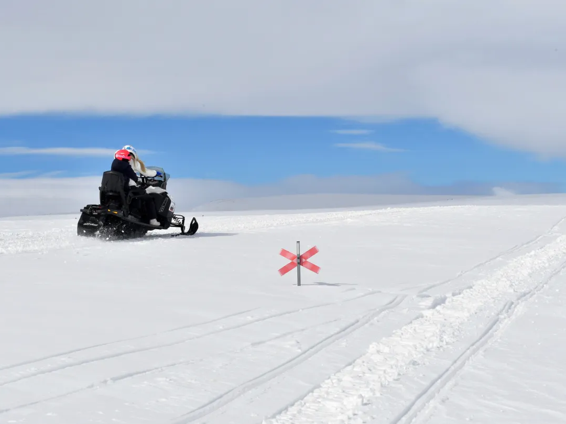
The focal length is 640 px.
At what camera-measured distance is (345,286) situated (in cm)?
1060

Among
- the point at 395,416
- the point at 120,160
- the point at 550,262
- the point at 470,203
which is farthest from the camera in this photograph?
the point at 470,203

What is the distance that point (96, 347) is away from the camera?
641 centimetres

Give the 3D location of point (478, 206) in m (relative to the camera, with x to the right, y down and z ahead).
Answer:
(11.24, -0.32, 36.46)

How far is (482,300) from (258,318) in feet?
11.8

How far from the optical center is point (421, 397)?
5.12m

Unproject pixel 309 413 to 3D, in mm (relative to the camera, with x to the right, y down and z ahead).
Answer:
(199, 1483, 4704)

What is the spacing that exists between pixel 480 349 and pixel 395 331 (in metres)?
1.04

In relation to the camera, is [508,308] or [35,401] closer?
[35,401]

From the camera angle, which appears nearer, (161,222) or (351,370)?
(351,370)

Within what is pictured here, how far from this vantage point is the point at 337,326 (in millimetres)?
7502

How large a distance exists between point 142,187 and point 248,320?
35.5 feet

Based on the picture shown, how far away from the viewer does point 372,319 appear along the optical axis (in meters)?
7.93

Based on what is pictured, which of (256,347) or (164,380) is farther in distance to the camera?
(256,347)

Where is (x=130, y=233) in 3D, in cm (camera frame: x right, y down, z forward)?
(-416, 58, 1757)

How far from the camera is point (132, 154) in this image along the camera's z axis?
56.7 feet

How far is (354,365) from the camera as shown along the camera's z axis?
5943mm

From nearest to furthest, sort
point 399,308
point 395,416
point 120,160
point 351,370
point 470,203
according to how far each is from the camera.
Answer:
point 395,416 → point 351,370 → point 399,308 → point 120,160 → point 470,203

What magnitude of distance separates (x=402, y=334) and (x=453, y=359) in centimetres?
100

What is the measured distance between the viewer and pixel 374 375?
5642mm

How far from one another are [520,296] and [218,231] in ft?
41.9

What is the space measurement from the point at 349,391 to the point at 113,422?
73.3 inches

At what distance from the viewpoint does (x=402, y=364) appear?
19.6ft
